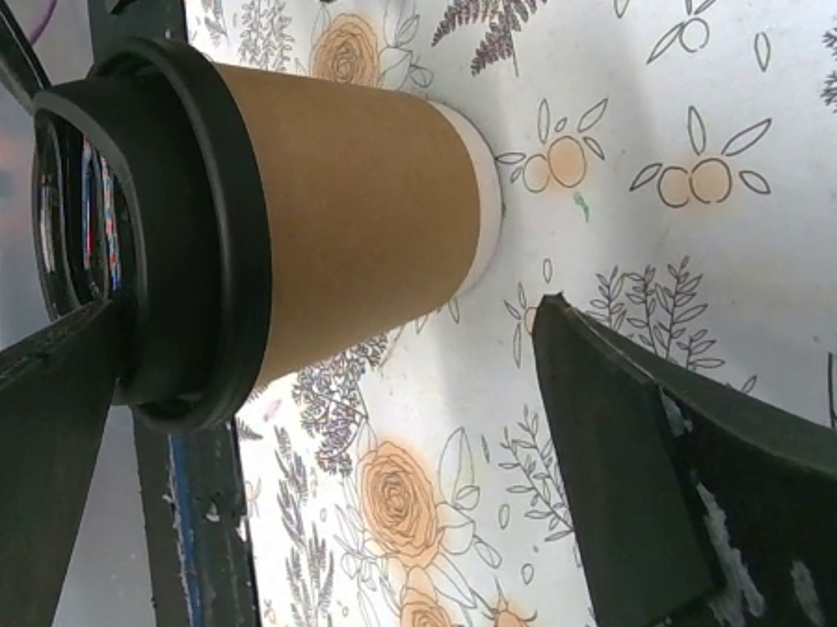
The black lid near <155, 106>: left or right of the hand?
Left
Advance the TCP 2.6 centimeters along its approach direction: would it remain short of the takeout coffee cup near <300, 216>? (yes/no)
No
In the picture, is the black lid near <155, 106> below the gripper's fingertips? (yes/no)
No
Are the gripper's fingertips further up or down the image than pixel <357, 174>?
Down
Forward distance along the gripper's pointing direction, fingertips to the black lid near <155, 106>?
28 millimeters
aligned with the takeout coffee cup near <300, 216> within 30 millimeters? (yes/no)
Yes
